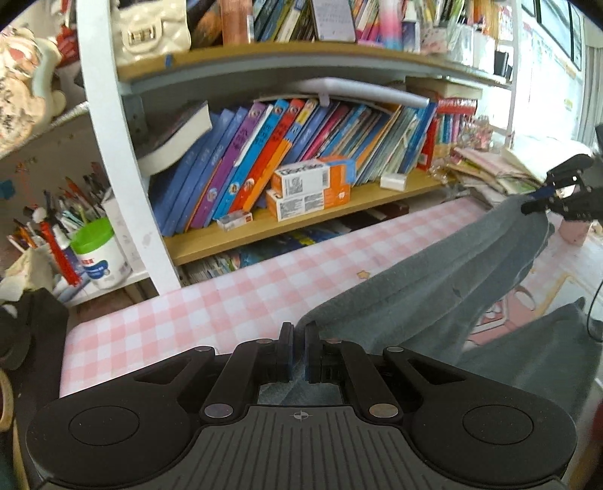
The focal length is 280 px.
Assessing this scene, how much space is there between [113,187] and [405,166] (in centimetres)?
60.5

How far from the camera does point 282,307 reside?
0.380m

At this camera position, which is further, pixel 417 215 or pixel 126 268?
pixel 417 215

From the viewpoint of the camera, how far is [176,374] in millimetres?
78

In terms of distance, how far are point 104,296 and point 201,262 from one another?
0.205m

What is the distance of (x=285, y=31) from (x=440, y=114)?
50.4 cm

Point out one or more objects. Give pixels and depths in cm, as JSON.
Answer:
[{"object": "bookshelf", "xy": [302, 222], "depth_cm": 48.4}]

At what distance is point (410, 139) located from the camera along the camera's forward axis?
0.587 meters

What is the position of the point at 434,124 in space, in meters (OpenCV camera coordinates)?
(0.321, -0.331, 0.576)

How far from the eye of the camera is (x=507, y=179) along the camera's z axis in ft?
1.631

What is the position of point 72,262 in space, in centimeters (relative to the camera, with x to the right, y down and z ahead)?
(-41.6, 0.2, 38.7)

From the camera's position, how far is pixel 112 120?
0.803ft

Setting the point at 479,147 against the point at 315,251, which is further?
the point at 479,147

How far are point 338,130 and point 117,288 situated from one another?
50.3cm

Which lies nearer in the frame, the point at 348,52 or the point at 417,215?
the point at 348,52

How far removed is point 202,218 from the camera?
46.1 cm

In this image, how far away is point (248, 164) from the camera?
450mm

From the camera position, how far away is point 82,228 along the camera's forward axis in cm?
40.1
